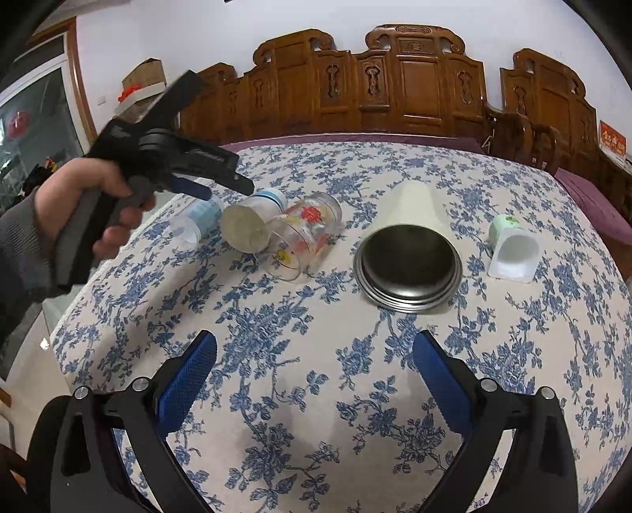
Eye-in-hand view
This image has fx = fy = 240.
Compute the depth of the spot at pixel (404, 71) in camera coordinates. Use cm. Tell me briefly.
The camera is 88 centimetres from the spot at pixel (404, 71).
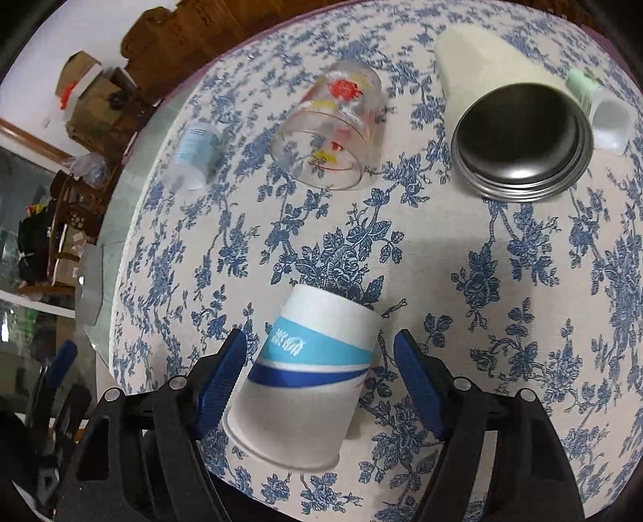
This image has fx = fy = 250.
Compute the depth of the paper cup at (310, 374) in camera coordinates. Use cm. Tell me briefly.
The camera is 10 centimetres from the paper cup at (310, 374).
